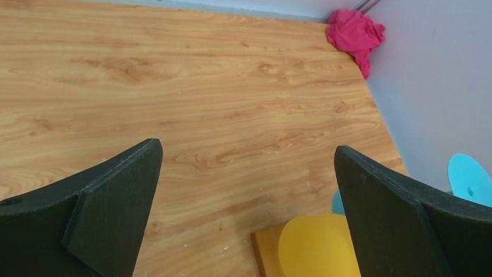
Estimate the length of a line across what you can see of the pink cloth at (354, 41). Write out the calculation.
Physical span ~ 15.3 cm
Endpoints: (327, 29), (373, 50)
Span in the image = sqrt((373 - 327)**2 + (50 - 29)**2) = 51 px
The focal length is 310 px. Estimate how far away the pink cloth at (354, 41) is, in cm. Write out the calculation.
Depth = focal length * physical span / span in the image = 310 * 15.3 / 51 = 93.0 cm
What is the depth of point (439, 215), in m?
0.068
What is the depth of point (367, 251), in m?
0.107
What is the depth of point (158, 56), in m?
0.591
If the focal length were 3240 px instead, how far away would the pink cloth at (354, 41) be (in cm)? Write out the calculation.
Depth = focal length * physical span / span in the image = 3240 * 15.3 / 51 = 972.0 cm
